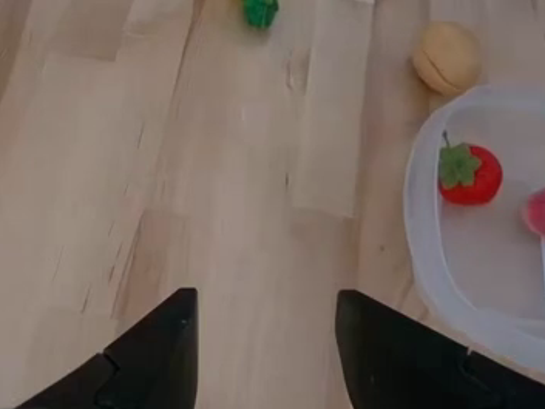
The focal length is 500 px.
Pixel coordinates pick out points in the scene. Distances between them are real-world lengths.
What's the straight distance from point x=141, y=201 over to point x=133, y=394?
~10.5 in
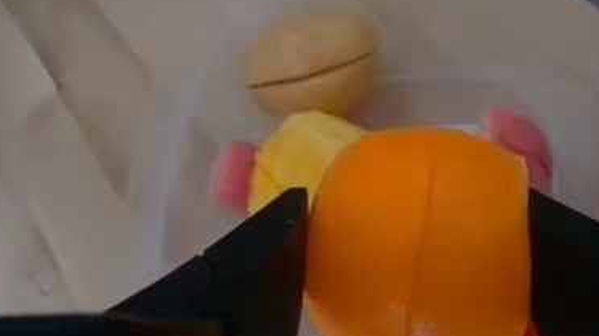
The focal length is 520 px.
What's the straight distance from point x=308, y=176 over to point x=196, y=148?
~4.8 in
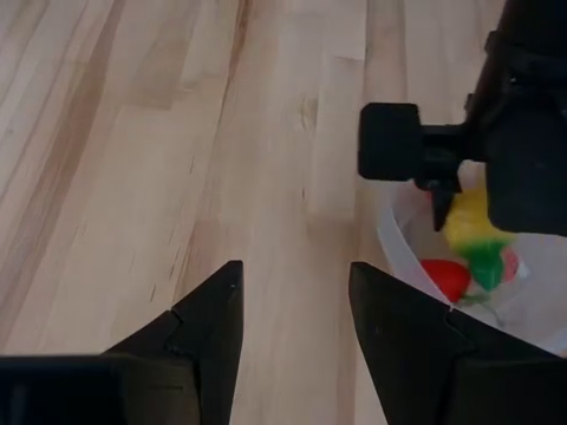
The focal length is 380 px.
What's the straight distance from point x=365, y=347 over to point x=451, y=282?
~8.9 in
